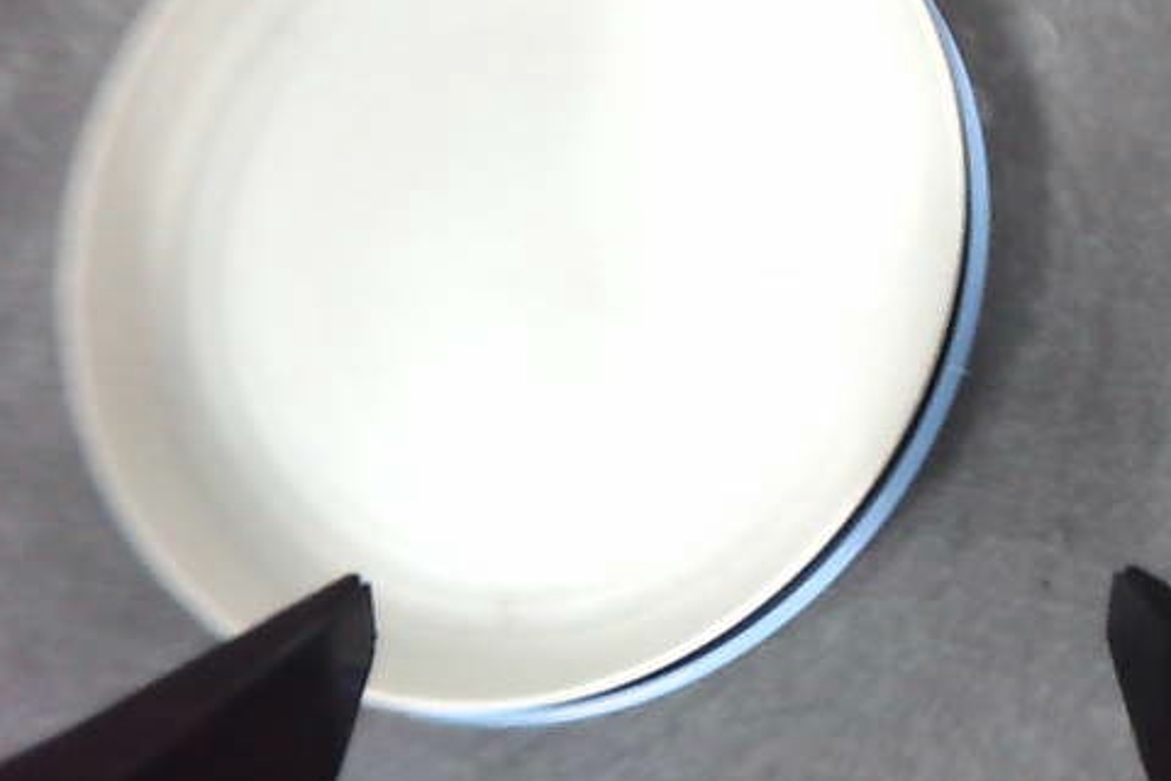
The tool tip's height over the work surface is 111 millimetres.
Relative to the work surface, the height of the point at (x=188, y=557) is 26 millimetres.
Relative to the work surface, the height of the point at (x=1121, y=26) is 0 millimetres.
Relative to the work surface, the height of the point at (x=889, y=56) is 18 millimetres.
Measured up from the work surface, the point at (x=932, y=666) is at 0 millimetres.
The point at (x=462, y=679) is 18 millimetres above the work surface.
